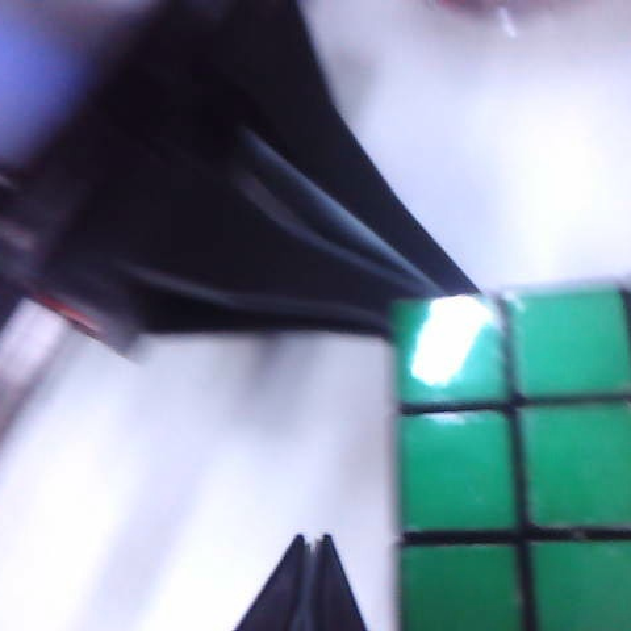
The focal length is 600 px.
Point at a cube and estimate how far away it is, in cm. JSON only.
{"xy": [458, 487], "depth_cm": 9.2}
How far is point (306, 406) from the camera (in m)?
0.16
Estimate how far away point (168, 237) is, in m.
0.10
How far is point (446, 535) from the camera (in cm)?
9.1
